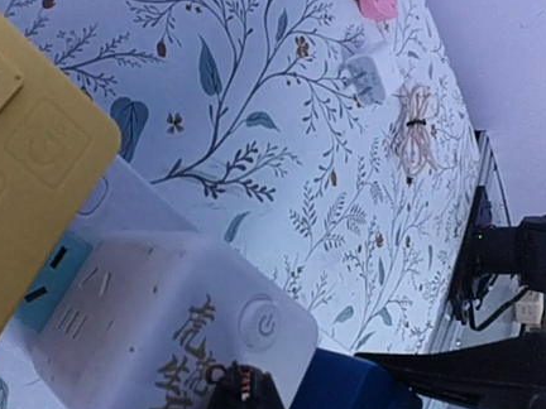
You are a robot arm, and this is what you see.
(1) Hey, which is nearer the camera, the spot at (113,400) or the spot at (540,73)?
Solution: The spot at (113,400).
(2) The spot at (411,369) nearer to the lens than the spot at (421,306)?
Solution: Yes.
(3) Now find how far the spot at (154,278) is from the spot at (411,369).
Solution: 4.1 inches.
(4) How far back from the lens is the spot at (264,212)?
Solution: 9.7 inches.
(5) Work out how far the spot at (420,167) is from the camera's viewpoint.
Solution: 16.2 inches.
